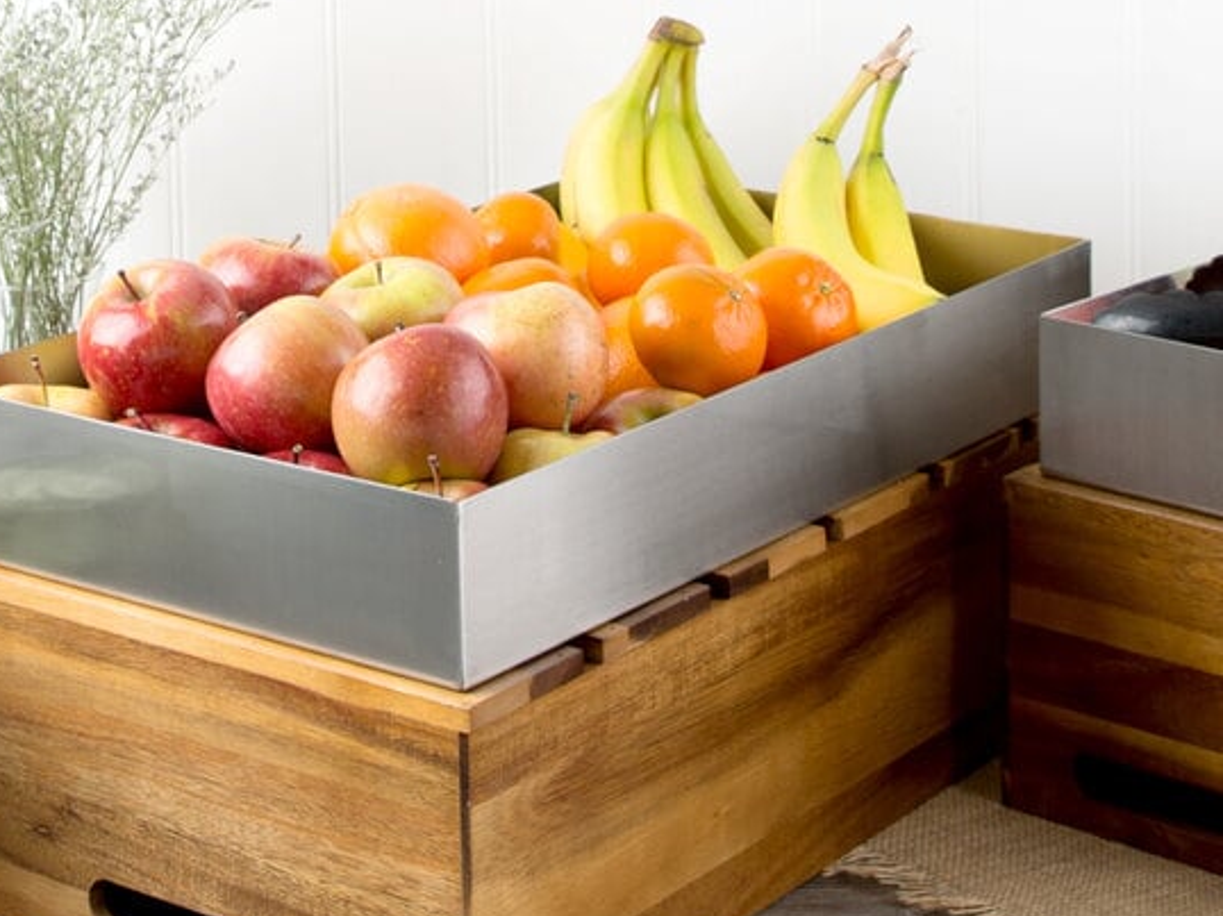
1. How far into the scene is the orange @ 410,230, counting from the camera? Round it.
1.90 m
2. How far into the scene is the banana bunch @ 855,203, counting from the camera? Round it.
2.08 m
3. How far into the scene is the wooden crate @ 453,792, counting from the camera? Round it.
1.65 m
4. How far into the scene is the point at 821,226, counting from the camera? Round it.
2.03 m
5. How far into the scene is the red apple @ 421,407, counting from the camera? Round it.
1.68 m
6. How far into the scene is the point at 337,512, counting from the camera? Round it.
1.66 m
